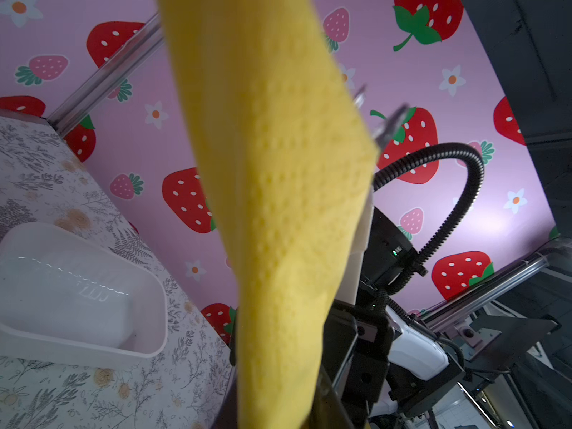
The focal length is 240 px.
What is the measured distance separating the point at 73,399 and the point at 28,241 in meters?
0.212

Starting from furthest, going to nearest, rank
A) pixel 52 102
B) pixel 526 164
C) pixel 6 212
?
1. pixel 526 164
2. pixel 52 102
3. pixel 6 212

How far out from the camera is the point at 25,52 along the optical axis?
1.445ft

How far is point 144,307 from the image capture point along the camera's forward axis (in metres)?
0.452

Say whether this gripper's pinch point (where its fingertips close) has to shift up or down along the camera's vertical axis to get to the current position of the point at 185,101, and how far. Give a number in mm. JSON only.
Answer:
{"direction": "up", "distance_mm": 79}

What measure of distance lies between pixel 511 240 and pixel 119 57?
108.5 cm

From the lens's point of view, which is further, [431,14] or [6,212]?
[431,14]

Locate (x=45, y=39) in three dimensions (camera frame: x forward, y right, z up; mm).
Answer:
(445, -440, 299)

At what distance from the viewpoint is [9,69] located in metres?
0.445

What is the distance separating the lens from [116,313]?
42.5 cm

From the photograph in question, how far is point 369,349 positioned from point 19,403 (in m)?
0.391

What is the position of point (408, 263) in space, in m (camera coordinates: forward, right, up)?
(0.203, 0.103, -0.040)

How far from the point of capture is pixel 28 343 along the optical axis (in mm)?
255

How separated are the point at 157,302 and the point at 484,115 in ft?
2.727

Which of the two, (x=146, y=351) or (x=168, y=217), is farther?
(x=168, y=217)

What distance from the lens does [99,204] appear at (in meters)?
0.548

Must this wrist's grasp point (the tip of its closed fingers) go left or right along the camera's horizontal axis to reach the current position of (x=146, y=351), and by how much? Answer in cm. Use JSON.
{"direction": "left", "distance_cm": 22.9}

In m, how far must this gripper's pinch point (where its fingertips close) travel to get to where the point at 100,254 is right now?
0.437

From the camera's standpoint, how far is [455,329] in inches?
26.88

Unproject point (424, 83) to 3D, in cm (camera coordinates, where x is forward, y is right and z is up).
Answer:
(58.9, 32.7, 28.9)

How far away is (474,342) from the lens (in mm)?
652

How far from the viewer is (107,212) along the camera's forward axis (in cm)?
55.4

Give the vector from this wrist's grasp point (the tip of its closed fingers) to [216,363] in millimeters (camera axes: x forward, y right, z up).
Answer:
(484, -171, -290)

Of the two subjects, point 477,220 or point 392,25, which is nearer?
point 392,25

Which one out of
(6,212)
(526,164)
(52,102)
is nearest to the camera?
(6,212)

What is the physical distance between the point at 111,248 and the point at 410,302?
0.782 metres

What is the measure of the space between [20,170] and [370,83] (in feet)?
2.402
